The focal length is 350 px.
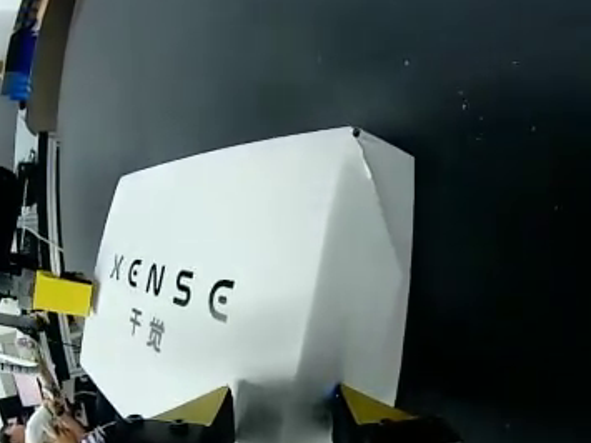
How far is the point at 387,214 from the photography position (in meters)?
0.113

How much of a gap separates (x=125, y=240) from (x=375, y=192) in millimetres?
153

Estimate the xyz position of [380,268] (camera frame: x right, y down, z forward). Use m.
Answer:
(0.028, 0.015, 0.111)

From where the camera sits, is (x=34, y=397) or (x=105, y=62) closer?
(x=105, y=62)

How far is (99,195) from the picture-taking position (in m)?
0.385

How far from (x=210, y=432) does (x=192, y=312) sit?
0.061 meters

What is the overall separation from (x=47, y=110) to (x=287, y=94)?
1797 mm

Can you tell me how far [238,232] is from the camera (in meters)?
0.123

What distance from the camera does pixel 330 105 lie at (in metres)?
0.156

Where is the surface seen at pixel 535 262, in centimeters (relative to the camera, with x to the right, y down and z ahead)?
(8.1, 1.1, 9.8)

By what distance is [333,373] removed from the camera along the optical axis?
3.99 inches

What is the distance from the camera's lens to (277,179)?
4.65 inches

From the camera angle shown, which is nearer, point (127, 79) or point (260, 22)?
point (260, 22)

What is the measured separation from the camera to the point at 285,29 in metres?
0.174

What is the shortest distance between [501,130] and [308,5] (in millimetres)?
119

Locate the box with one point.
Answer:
[260, 283]

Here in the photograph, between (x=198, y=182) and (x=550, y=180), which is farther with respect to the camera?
(x=198, y=182)

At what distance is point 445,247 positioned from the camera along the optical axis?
12.2 cm
